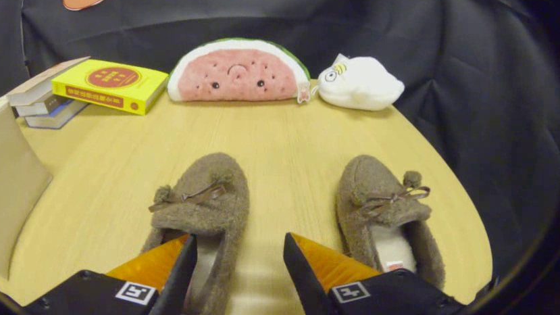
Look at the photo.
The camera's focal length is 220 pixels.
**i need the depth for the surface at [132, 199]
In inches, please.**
8.2 inches

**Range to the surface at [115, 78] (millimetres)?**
366 millimetres

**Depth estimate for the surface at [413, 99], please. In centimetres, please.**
80.7 centimetres

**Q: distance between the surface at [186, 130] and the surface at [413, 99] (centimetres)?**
92.2 centimetres

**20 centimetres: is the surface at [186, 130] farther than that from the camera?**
yep

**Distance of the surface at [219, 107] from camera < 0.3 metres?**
nope

